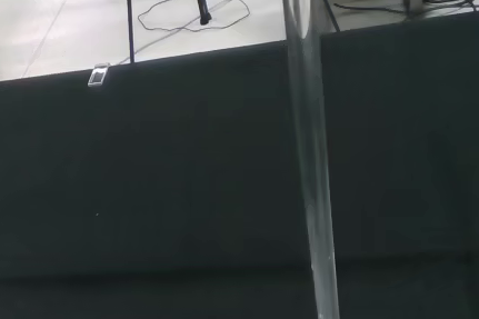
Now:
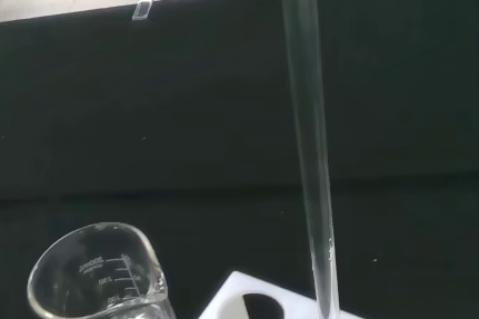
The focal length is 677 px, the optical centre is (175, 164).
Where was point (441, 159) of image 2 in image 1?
[388, 239]
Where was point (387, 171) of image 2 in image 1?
[336, 252]
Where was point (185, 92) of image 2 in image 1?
[139, 165]
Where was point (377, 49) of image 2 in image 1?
[326, 120]
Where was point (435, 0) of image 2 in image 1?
[382, 68]
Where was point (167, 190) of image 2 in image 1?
[119, 272]
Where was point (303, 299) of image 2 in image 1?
out of view
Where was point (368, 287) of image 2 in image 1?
out of view
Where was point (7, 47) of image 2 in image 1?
out of view
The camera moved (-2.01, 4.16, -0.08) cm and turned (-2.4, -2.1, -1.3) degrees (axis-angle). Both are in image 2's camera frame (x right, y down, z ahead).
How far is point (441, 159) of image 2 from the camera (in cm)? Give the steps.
Match in image 1: (388, 239)
Lens distortion: small
Corrected for the turn = (388, 239) rotated by (2.4, 2.1, 1.3) degrees = (413, 216)
Parallax in y = 216 − 159 = 57 px
Pixels from centre = 216 − 164 = 52 px
Depth = (focal length × move down − pixels from centre × move ahead) / parallax = (677 × 4.16 − 52 × (-0.08)) / 57 = (2816.32 − (-4.16)) / 57 = 2820.48 / 57 = 49.5 cm
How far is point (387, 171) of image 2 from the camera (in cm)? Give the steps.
Match in image 1: (336, 252)
Lens distortion: small
Corrected for the turn = (336, 252) rotated by (2.4, 2.1, 1.3) degrees = (360, 228)
Parallax in y = 228 − 171 = 57 px
Pixels from centre = 228 − 164 = 64 px
Depth = (focal length × move down − pixels from centre × move ahead) / parallax = (677 × 4.16 − 64 × (-0.08)) / 57 = (2816.32 − (-5.12)) / 57 = 2821.44 / 57 = 49.5 cm
